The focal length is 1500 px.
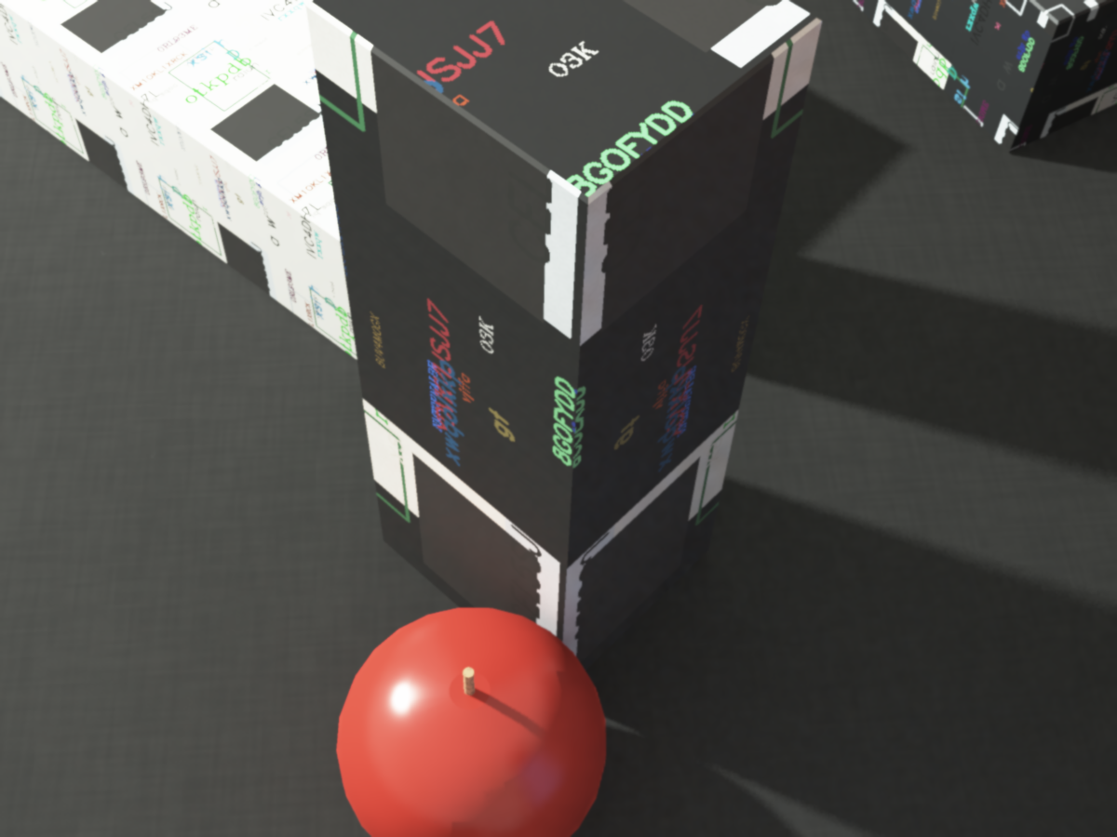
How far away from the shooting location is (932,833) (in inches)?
15.91

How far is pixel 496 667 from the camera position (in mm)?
361

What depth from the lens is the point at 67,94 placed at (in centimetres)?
50.9

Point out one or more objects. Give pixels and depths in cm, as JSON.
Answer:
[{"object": "box", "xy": [556, 278], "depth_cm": 27.9}]

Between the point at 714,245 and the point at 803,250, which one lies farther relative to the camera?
the point at 803,250

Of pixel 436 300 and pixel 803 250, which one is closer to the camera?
pixel 436 300

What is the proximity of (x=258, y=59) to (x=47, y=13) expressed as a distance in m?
0.074

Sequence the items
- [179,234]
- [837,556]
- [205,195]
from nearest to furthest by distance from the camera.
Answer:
[837,556] < [205,195] < [179,234]

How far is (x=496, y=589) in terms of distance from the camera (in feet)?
1.333

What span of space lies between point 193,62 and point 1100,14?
303 mm

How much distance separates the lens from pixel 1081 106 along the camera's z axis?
55.2 centimetres

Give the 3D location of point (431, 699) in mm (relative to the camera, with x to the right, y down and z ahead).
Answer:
(-30, 67, 356)

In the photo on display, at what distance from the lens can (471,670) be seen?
13.73 inches

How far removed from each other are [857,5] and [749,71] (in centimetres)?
34.3

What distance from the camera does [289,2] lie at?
1.633 ft

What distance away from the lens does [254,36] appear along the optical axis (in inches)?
19.21

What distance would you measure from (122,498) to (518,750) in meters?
0.171

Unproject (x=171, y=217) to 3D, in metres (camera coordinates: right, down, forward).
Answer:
(-0.133, -0.069, 0.517)
